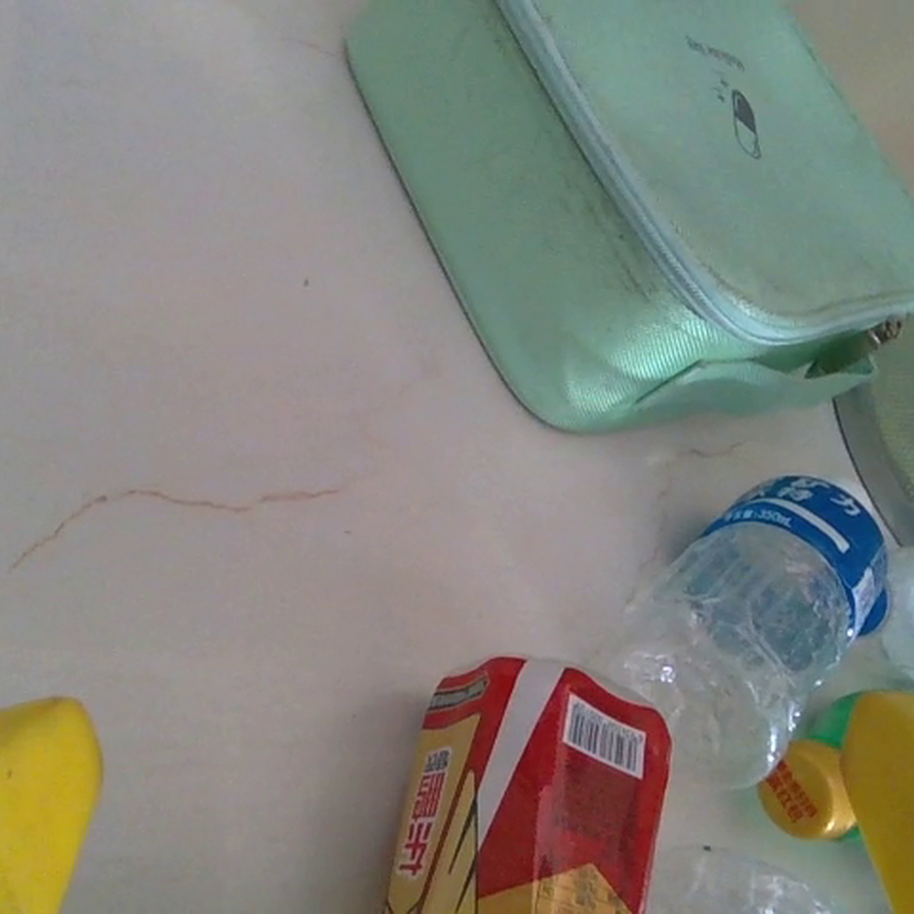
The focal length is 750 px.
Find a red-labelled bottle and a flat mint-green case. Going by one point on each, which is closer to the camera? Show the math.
Red-labelled bottle: at (539, 791), depth ~ 16.3 cm
Flat mint-green case: at (646, 210), depth ~ 23.5 cm
Compare the depths: 16.3 < 23.5
Closer to the camera: red-labelled bottle
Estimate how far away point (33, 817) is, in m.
0.081
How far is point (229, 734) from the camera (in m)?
0.186
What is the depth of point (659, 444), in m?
0.335
